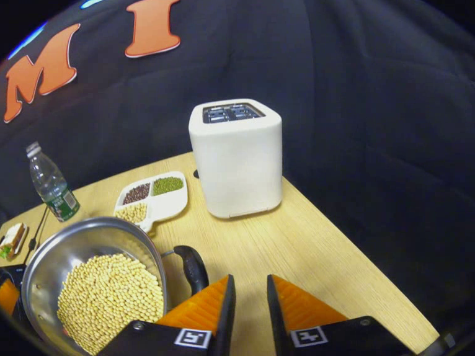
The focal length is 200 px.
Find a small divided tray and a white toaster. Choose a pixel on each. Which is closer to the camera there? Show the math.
Small divided tray: pixel (168, 203), depth ~ 33.0 cm
White toaster: pixel (234, 126), depth ~ 22.2 cm
Depths: 22.2 < 33.0
Closer: white toaster
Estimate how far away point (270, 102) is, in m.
0.646
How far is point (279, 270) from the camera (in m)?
0.218
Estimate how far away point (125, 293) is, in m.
0.178
